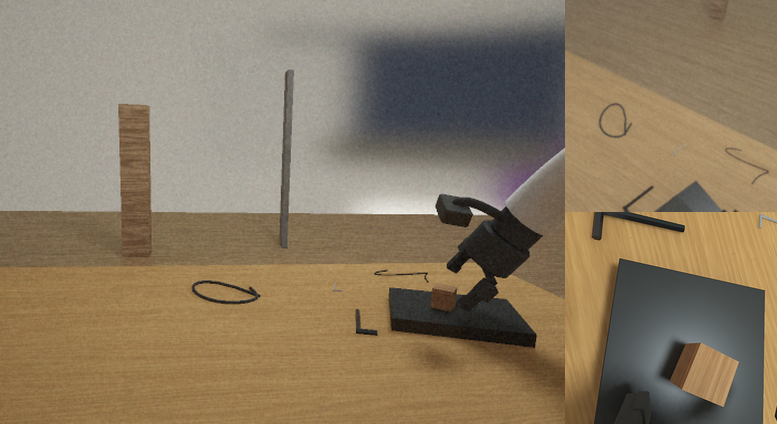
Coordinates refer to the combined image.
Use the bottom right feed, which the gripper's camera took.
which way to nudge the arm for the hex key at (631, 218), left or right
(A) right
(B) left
(B) left
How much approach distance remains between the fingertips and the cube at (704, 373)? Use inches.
0.4 inches
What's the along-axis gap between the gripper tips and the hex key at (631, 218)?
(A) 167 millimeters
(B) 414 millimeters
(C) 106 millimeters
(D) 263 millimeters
(C) 106 millimeters
